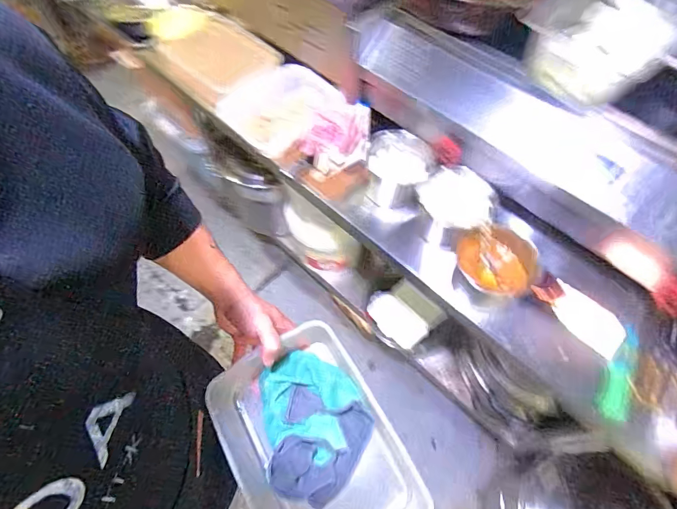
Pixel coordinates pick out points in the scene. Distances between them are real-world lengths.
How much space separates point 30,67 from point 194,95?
81.9 cm

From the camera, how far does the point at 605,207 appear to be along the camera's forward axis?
616 millimetres

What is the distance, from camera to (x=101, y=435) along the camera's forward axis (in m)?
0.268

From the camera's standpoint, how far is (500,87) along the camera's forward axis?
0.674 metres

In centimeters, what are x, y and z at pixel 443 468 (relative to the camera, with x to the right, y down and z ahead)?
(34.9, 70.8, 131.8)

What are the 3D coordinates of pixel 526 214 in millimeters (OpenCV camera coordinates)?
(368, -78, 775)

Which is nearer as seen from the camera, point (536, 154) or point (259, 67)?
point (536, 154)

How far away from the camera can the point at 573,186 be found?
24.91 inches

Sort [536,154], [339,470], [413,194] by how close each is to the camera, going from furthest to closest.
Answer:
1. [413,194]
2. [536,154]
3. [339,470]

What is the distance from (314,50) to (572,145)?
58.9cm

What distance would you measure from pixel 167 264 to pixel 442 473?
47.23 inches

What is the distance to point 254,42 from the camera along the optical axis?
3.337 feet

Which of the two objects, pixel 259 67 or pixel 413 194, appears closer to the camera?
pixel 413 194

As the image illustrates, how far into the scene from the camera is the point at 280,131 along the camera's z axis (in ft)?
3.055

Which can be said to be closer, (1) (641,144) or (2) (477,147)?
(1) (641,144)

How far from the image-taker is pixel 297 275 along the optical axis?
64.80 inches

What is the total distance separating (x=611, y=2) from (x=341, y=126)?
50.8 centimetres

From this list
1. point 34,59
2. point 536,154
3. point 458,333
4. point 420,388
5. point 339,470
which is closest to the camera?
point 34,59

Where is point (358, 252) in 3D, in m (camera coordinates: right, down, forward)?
(0.066, -0.006, 1.341)

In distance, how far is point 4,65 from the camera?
25.5cm

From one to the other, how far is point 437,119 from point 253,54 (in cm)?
54.9

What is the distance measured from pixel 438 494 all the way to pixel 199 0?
1.694 m

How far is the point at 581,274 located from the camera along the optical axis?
750 mm
